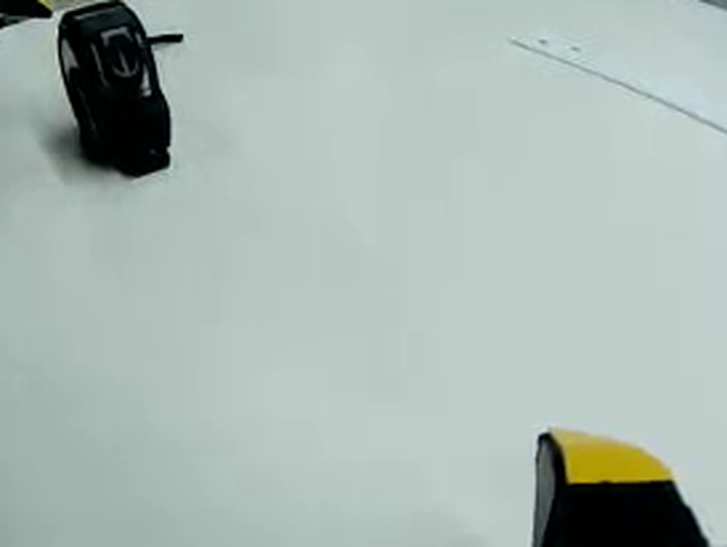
- depth to the point at (163, 285): 0.229 m
- the point at (279, 431) distance from the point at (133, 346): 0.068 m
- dist the point at (295, 200) to the point at (163, 285): 0.085 m
- the point at (33, 229) range from camera: 0.249 m
- the point at (433, 349) distance from viewpoint: 0.215 m
- camera depth of the point at (133, 346): 0.202 m
- camera-nearest of the point at (279, 431) and the point at (696, 123): the point at (279, 431)
- distance from the point at (433, 349) to the point at (696, 123): 0.336 m
